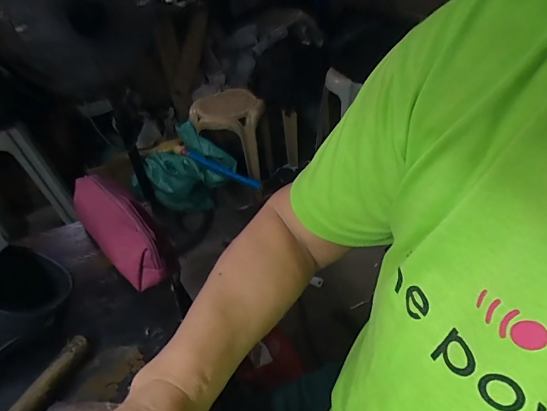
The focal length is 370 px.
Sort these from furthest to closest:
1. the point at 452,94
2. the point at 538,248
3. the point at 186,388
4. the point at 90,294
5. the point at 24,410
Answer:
the point at 90,294 → the point at 24,410 → the point at 186,388 → the point at 452,94 → the point at 538,248

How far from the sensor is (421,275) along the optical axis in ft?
0.715

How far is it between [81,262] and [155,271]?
0.127 m

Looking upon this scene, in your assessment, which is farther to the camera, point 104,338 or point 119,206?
point 119,206

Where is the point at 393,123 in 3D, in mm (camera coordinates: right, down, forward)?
(75, -51, 231)

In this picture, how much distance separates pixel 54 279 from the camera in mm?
406

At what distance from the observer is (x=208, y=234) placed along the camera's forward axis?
5.152 ft

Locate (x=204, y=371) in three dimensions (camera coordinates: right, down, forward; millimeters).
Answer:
(-47, 114, 255)

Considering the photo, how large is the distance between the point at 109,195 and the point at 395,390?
42.1 centimetres

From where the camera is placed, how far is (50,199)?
1.565m

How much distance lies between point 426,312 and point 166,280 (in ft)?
1.065

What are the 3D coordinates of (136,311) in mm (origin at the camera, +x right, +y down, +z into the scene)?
(-159, 122, 431)

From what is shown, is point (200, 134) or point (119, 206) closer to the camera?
point (119, 206)

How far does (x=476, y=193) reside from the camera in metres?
0.188

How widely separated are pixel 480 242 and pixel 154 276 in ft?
1.188

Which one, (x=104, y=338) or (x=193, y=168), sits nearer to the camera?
(x=104, y=338)

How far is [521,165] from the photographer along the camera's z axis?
17.2 centimetres

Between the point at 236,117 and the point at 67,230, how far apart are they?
94.9 centimetres

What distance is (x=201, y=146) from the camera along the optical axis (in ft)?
4.946

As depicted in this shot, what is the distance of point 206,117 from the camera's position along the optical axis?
144.8 cm

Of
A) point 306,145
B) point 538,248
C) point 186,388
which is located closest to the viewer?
point 538,248

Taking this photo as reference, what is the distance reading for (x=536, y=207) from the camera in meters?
0.169

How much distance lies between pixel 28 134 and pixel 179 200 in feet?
2.119
